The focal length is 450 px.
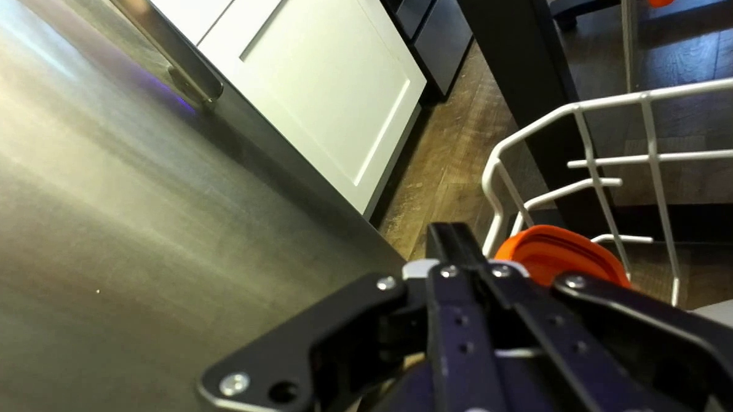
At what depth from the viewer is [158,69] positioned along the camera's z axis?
61.4cm

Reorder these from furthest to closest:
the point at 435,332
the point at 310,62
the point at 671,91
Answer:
the point at 310,62 > the point at 671,91 > the point at 435,332

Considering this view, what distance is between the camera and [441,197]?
122.0 centimetres

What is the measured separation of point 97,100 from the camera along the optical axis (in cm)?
55.6

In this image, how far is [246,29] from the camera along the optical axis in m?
0.896

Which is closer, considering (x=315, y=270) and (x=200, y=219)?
(x=200, y=219)

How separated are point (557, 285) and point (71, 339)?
0.589 m

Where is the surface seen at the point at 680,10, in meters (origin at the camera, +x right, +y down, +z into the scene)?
(0.813, -0.506, 1.169)

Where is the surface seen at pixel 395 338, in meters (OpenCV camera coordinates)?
(0.008, 0.036, 0.122)

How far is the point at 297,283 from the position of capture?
80.0 centimetres

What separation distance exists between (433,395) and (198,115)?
0.650 metres

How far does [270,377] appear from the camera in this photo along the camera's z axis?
0.088 metres

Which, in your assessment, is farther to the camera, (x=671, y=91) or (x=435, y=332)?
(x=671, y=91)

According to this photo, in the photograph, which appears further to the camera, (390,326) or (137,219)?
(137,219)

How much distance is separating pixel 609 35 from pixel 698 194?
0.604 meters

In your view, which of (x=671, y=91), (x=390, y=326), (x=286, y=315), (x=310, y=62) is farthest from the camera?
(x=310, y=62)

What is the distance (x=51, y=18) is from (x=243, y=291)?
0.430 metres

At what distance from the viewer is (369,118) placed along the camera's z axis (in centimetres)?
118.4

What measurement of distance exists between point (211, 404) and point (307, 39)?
1026 mm

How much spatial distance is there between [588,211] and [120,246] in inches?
31.00

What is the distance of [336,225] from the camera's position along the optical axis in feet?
2.885

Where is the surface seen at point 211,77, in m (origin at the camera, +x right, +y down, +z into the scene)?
(-0.219, -0.182, 0.641)

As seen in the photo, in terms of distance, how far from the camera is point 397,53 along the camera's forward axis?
4.164 ft
